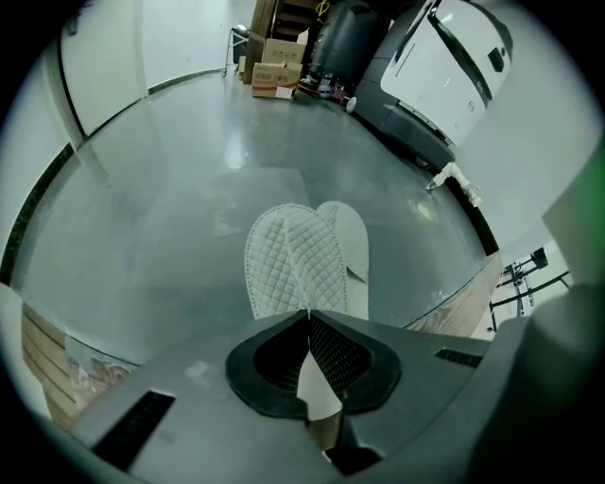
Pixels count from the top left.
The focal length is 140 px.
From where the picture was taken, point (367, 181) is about 38.5 centimetres away.
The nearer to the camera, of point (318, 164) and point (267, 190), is point (267, 190).
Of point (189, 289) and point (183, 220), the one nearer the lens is point (189, 289).
